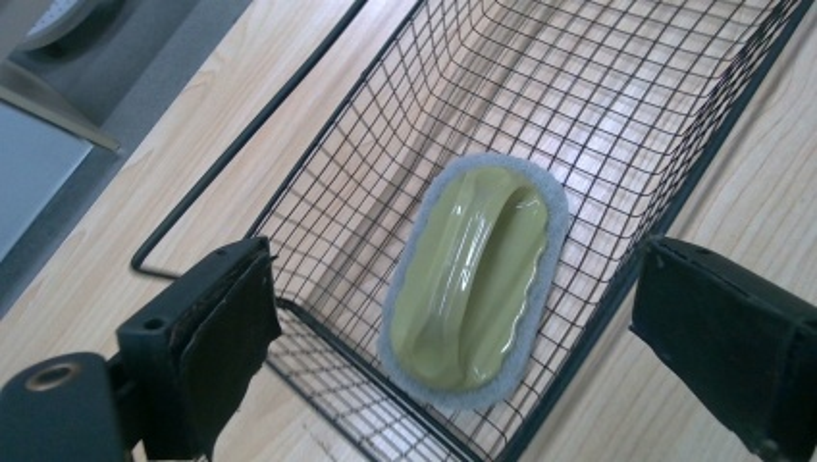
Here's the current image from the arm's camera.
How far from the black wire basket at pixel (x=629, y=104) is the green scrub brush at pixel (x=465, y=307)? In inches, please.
6.1 inches.

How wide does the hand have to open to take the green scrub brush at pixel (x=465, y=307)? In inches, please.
3.0 inches.

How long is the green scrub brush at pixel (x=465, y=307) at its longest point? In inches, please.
5.2 inches.

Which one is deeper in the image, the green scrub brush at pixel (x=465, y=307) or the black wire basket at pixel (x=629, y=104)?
The black wire basket.

